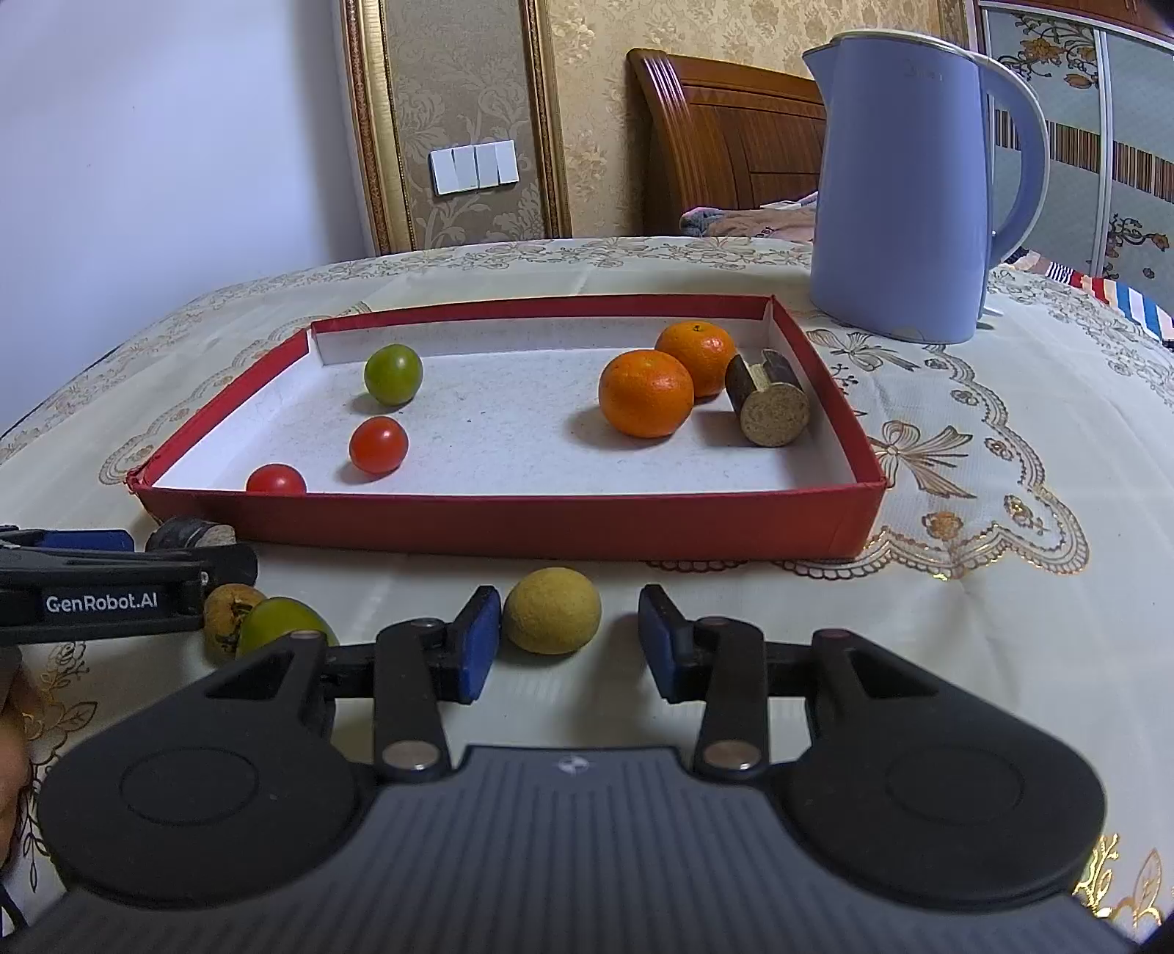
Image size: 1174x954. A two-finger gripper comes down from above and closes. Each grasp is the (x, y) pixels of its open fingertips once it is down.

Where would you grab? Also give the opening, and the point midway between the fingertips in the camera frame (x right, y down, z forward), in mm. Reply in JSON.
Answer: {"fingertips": [[577, 426], [720, 419]], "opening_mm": 65, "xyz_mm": [34, -20, 245]}

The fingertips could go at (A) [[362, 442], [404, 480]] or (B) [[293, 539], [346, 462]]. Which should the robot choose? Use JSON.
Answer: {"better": "A", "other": "finger_hits_object"}

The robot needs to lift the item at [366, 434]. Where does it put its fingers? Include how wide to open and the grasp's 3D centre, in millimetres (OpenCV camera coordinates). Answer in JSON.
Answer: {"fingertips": [[316, 485], [442, 429]], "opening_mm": 68, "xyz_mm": [-91, -5, 248]}

